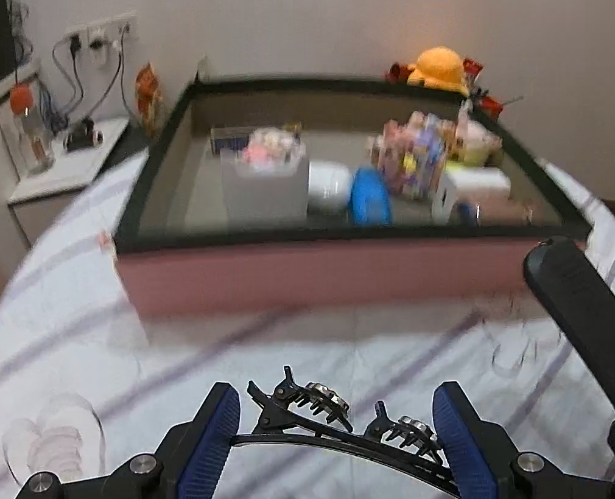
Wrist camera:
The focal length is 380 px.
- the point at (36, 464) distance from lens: 12.6 centimetres
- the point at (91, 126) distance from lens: 101.9 centimetres
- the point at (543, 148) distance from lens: 136.5 centimetres
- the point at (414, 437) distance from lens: 11.1 centimetres
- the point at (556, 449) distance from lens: 14.1 centimetres
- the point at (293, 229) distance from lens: 17.3 centimetres
